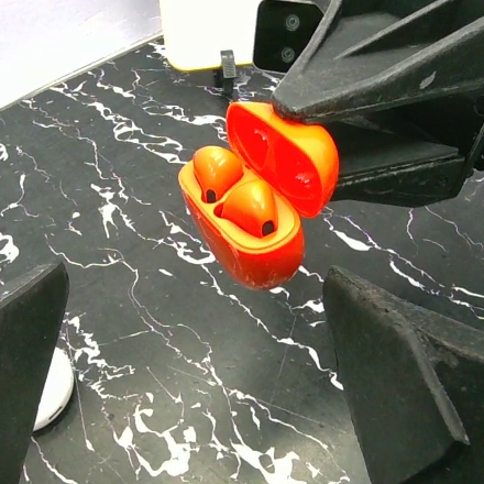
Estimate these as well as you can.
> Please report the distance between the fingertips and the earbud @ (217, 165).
Around 4.4 cm to the earbud @ (217, 165).
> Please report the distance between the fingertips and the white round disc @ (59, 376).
Around 13.2 cm to the white round disc @ (59, 376).
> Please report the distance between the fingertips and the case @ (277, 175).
Around 4.9 cm to the case @ (277, 175).
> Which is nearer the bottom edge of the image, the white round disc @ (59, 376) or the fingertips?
The white round disc @ (59, 376) is closer to the bottom edge than the fingertips.
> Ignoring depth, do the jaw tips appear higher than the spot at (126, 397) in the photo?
Yes.
